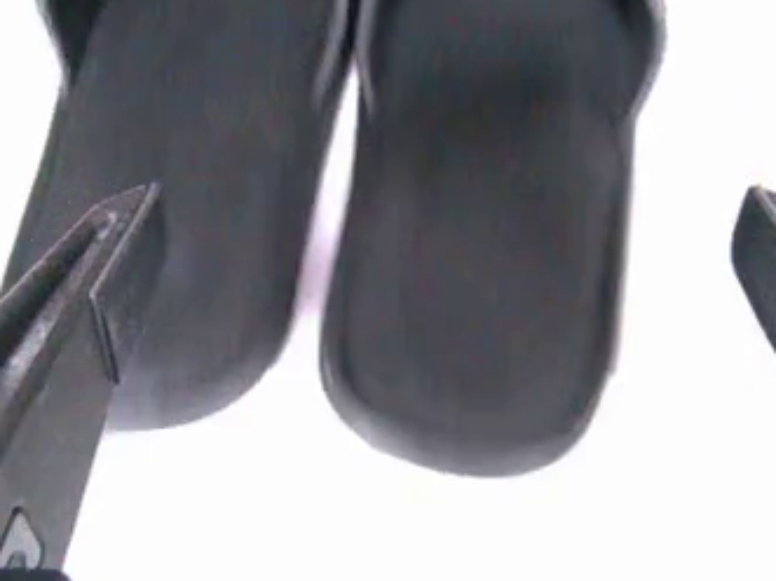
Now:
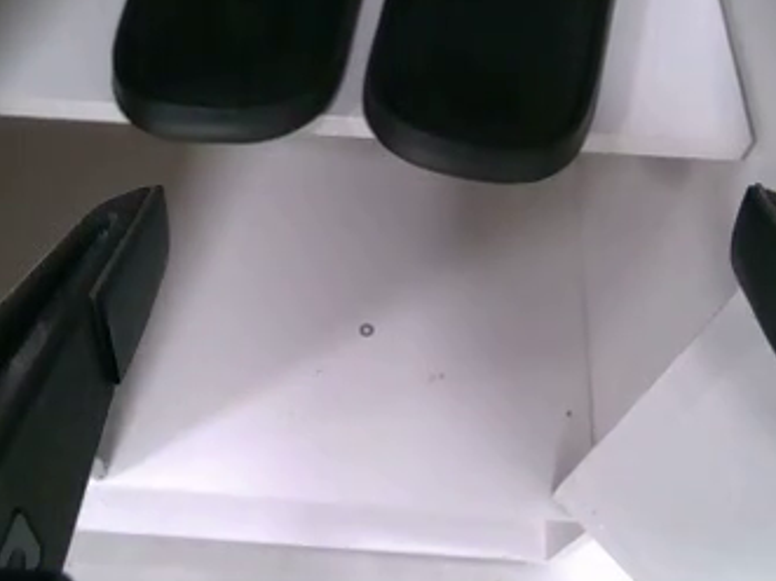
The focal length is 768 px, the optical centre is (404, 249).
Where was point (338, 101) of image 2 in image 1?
[290, 348]
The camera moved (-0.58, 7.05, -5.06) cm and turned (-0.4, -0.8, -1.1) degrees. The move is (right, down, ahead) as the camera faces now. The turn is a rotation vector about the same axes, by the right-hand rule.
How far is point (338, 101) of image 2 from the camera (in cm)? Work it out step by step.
Same point in image 1: (290, 348)
Lens distortion: small
Without the rotation = (290, 348) rotated by (0.4, 0.8, 1.1) degrees = (299, 340)
Shift in y = 340 - 101 = 239 px
Pixels from centre = 340 - 249 = 91 px
Depth = (focal length * move down - pixels from centre * move ahead) / shift = (768 * 7.05 - 91 * (-5.06)) / 239 = (5414.4 - (-460.46)) / 239 = 5874.86 / 239 = 24.6 cm
